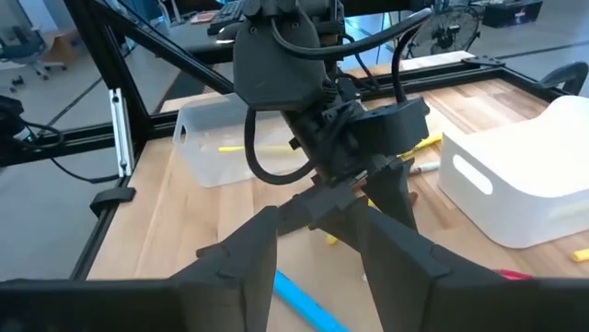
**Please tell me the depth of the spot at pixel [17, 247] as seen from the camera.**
As far as I can tell, the spot at pixel [17, 247] is 1521 millimetres from the camera.

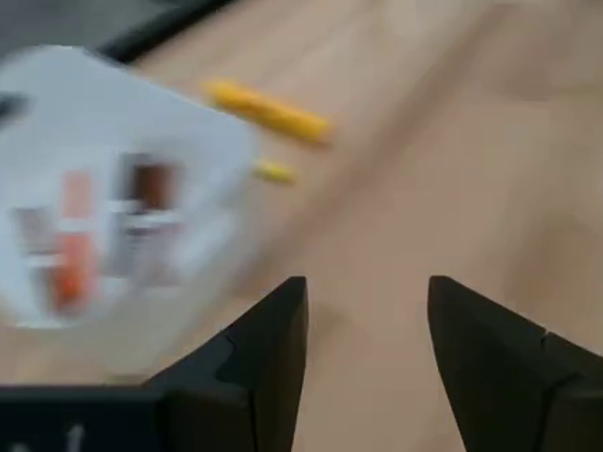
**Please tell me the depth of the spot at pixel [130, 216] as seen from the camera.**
As far as I can tell, the spot at pixel [130, 216] is 310 millimetres from the camera.

